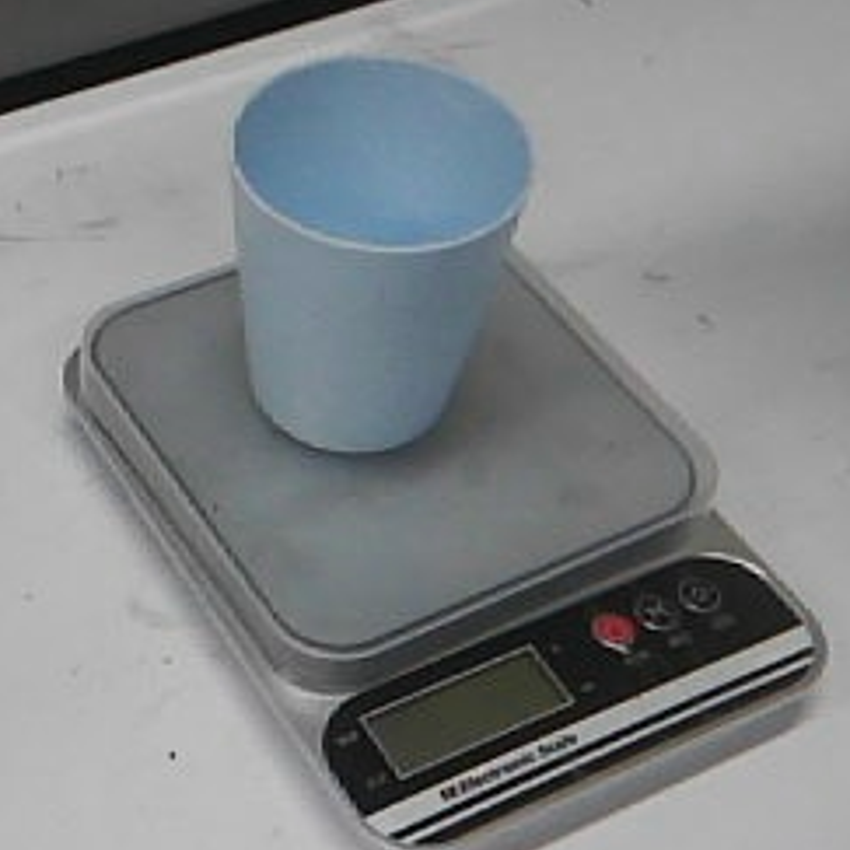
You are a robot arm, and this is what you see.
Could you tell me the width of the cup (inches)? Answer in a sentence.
It's about 2.5 inches across.
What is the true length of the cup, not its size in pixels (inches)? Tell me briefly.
About 3.9 inches.
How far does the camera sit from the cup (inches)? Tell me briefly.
18.0 inches.
